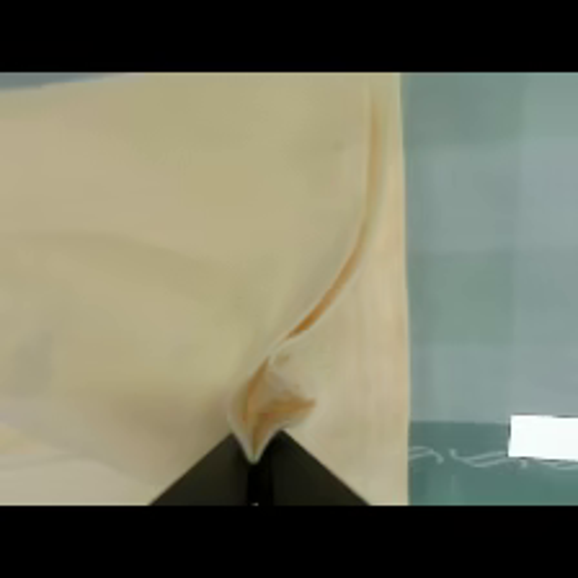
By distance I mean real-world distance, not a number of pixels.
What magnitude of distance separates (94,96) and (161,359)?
0.12 meters

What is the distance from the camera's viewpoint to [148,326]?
27.4cm

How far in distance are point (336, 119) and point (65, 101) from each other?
4.46 inches

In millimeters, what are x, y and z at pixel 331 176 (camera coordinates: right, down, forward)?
(33, -59, 243)

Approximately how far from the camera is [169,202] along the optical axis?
257 millimetres

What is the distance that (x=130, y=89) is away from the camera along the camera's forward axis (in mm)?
241

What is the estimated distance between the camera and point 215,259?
0.860 ft

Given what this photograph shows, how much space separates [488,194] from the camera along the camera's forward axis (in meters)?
0.23

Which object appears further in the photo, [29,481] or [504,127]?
[29,481]

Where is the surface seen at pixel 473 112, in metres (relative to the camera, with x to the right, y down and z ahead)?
(0.082, -0.077, 0.219)

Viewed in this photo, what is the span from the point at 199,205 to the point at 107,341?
7.9cm

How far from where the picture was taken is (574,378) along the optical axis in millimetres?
258

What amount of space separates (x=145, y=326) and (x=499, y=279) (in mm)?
155

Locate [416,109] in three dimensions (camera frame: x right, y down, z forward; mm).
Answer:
(62, -80, 223)

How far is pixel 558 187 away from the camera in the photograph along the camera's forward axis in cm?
22.1

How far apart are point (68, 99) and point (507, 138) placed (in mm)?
175

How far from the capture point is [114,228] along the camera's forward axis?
0.26 meters

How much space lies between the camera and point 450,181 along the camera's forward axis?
23.1cm

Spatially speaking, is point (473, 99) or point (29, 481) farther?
point (29, 481)

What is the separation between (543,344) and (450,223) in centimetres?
6.9
